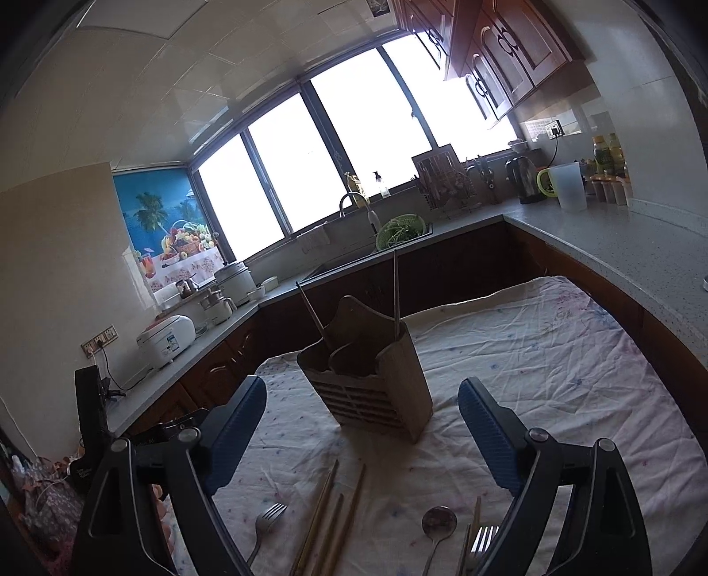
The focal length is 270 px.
Query: From where this photo was taken, how far away is point column 341, row 312?
Result: ~1.2 ft
Query: camera to point column 543, row 216 distance pls
Result: ~2.5 ft
Query: Work out how far point column 502, row 378 is from point column 341, row 312.
Result: ~0.8 ft
Query: From where this photo was taken, how far away is point column 216, row 165?
Result: ~6.8 ft
Query: please estimate depth for point column 428, row 258
Result: ~4.1 ft
Query: depth of point column 502, row 378
Result: ~1.1 ft
Query: Distance, point column 384, row 219 to point column 543, row 216?
Result: ~3.7 ft
